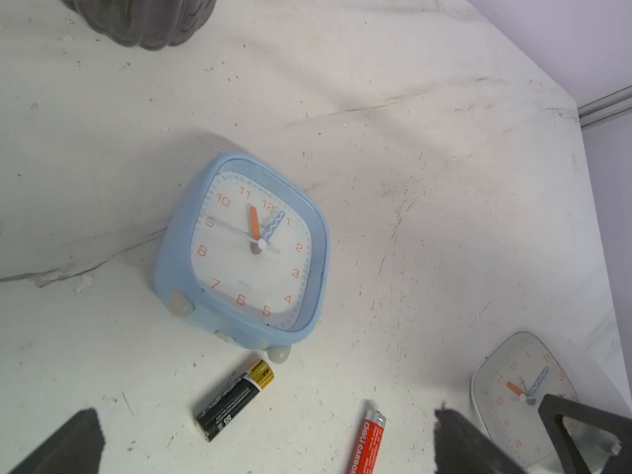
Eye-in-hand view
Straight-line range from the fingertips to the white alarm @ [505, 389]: 263 millimetres.
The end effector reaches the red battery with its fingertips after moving 67 millimetres right, 139 millimetres down and 95 millimetres forward.
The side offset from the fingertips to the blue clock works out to 15 millimetres left.
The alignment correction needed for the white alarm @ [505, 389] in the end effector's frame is 180 millimetres right and 140 millimetres down.
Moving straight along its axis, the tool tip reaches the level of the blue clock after 101 millimetres.
